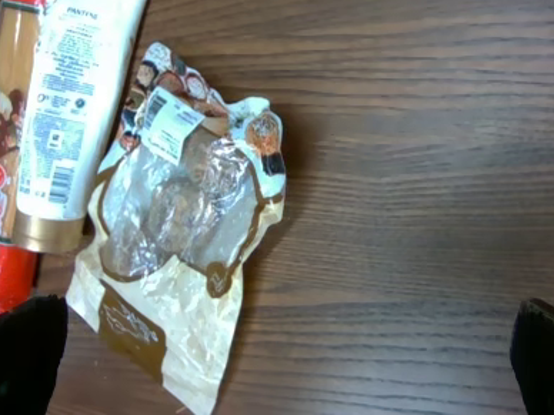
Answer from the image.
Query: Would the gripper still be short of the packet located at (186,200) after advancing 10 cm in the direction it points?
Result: Yes
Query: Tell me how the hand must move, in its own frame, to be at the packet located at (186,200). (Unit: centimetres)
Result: left 6.4, then down 7.6, then forward 18.3
